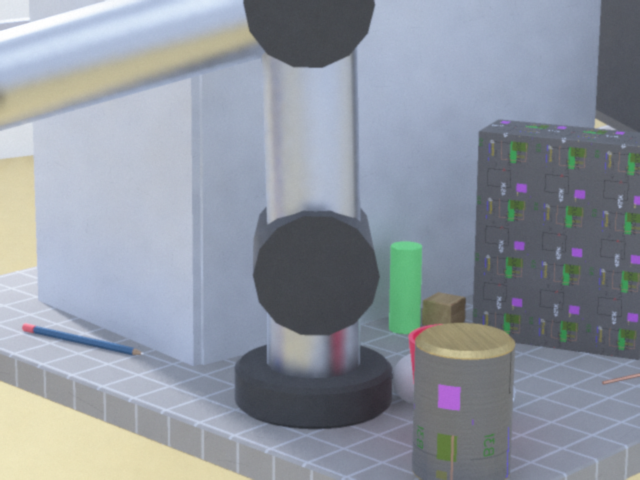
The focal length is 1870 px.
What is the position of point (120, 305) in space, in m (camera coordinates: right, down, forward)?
(-0.183, 0.060, 1.722)

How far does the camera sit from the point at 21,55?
4.836ft

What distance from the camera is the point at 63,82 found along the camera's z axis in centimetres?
147.3

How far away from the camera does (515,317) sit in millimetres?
1713

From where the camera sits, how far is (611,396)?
1.585 m

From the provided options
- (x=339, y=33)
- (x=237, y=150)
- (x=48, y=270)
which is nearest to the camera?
(x=339, y=33)

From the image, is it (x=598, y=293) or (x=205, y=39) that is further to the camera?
(x=598, y=293)

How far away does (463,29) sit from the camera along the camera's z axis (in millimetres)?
1778

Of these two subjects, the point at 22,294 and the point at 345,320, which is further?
the point at 22,294

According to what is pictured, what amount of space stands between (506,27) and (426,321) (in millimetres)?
299

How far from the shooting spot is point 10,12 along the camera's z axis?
5432 mm

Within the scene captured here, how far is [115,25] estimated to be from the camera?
1462mm

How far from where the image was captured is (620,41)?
2.171 metres

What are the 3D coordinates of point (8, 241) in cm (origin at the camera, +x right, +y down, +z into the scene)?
(-77.3, 0.4, 464.7)

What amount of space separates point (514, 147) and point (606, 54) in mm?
583

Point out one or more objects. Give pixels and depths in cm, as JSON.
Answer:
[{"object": "cylinder", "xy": [405, 287], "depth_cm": 172.8}, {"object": "pencil", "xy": [81, 340], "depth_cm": 170.0}]

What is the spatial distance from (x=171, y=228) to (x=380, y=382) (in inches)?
9.80

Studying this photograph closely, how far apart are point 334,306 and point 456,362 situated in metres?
0.162
